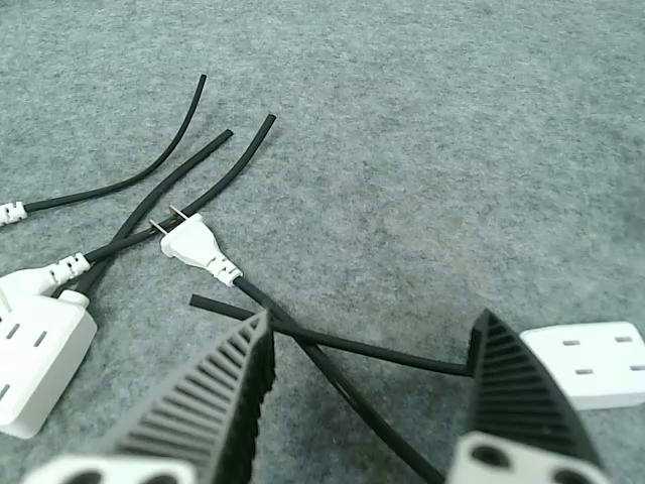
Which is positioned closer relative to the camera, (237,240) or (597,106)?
(237,240)

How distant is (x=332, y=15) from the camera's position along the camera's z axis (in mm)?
366

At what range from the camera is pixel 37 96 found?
0.291 meters

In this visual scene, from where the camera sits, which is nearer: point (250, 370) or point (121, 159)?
point (250, 370)

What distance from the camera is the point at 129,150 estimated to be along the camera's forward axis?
0.862ft

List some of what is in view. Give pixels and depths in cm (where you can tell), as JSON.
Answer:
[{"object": "loose black cable", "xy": [343, 346]}, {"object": "flat white socket block", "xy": [590, 364], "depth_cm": 17.3}]

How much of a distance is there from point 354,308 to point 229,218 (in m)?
0.081

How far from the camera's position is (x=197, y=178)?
0.252 metres

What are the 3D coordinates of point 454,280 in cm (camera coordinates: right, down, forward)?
(6.4, 1.8, 21.7)

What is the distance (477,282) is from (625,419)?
0.256ft

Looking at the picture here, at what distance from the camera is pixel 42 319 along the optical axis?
177 millimetres

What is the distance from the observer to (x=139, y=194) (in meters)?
0.243

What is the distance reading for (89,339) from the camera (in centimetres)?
18.7

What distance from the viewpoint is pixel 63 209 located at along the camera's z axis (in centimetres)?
23.4

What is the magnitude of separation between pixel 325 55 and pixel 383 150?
106 mm

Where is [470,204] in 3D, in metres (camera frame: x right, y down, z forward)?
(0.081, -0.021, 0.247)

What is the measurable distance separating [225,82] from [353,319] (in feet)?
0.636

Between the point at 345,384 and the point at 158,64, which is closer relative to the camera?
the point at 345,384
